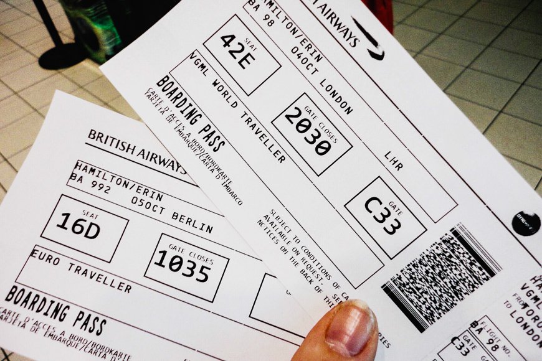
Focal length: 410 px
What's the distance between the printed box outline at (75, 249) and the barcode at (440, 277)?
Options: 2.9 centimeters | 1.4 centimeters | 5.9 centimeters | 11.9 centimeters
11.9 centimeters
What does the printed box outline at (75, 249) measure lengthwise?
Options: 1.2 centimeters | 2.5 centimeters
2.5 centimeters
